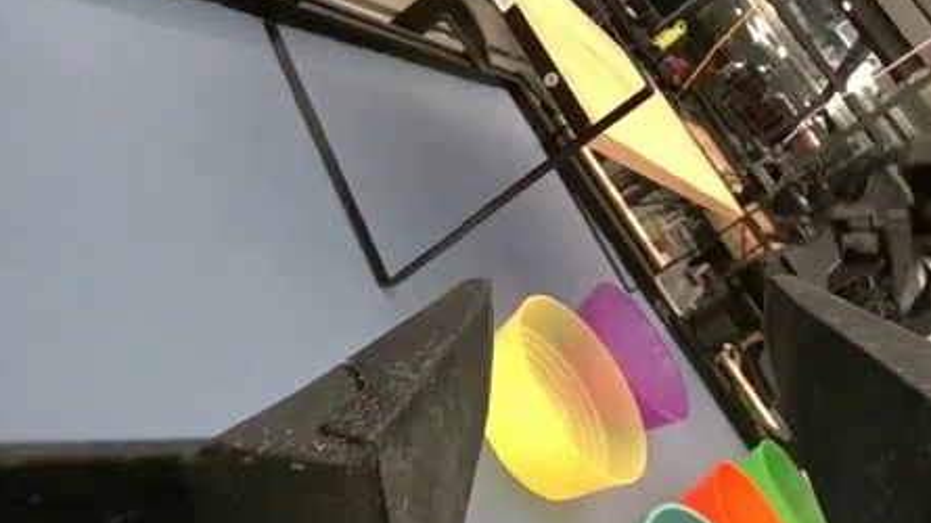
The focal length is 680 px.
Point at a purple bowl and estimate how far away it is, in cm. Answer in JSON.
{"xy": [611, 312], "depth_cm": 57.2}
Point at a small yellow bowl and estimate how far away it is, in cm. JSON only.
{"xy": [547, 362], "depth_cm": 46.5}
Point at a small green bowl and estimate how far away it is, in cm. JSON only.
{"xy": [768, 467], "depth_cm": 75.9}
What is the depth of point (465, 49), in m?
0.726
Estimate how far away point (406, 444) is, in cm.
6.5
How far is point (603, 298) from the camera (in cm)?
57.3
